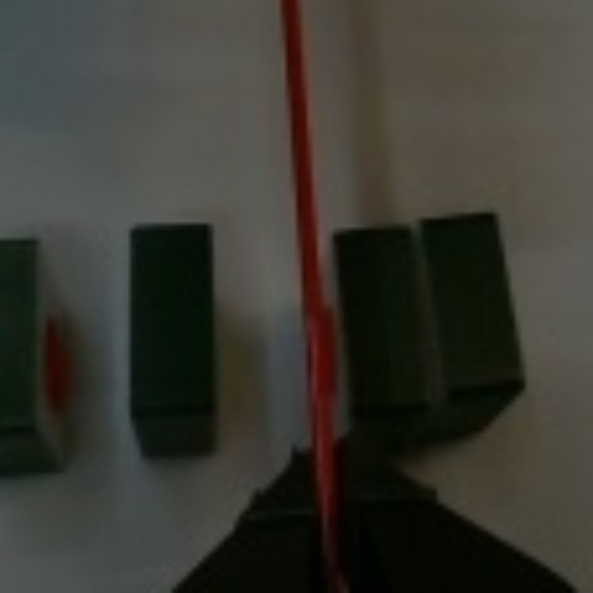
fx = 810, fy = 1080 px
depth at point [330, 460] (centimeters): 12.1
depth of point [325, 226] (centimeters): 23.5
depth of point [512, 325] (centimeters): 18.6
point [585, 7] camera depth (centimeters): 26.2
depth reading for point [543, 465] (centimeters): 21.6
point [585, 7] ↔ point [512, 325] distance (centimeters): 11.6
